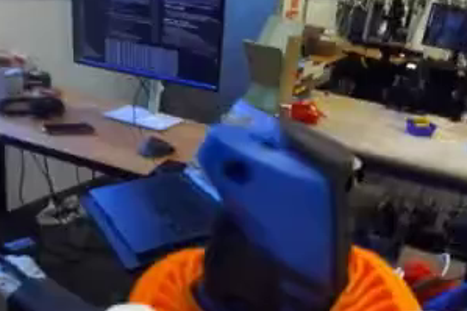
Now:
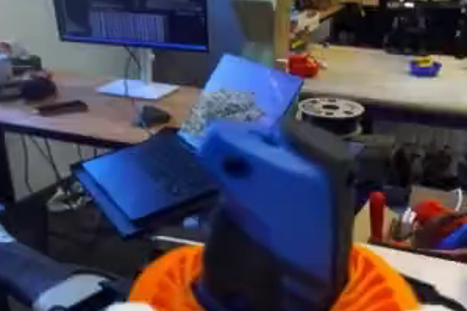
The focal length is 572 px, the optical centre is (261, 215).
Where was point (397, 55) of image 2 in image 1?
[395, 111]
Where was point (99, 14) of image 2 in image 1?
[115, 43]
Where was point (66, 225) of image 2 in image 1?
[55, 241]
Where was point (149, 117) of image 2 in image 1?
[154, 148]
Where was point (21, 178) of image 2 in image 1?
[15, 190]
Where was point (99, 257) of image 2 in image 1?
[83, 276]
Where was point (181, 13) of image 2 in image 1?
[196, 52]
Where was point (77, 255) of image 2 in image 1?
[62, 268]
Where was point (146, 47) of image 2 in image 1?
[157, 79]
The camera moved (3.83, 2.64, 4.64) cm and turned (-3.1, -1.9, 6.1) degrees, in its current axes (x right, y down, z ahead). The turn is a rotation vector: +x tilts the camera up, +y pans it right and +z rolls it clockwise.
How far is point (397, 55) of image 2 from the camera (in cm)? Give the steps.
Same point in image 1: (395, 111)
Lens distortion: small
With the camera's turn undone = (395, 111) rotated by (3.1, 1.9, -6.1) degrees = (403, 63)
Parallax in y = 63 - 55 = 8 px, too small to triangulate
Depth by eye ≈ 260.0 cm
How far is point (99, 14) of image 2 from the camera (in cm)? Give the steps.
Same point in image 1: (115, 43)
Lens distortion: small
With the camera's turn undone = (115, 43) rotated by (3.1, 1.9, -6.1) degrees = (114, 26)
Parallax in x = 114 - 99 = 15 px
Pixels from centre = 114 - 261 = -147 px
Depth = (focal length · move right - pixels from centre · move ahead) / parallax = (572 · 3.83 - (-147) · 4.64) / 15 = (2190.76 - (-682.08)) / 15 = 2872.84 / 15 = 191.5 cm
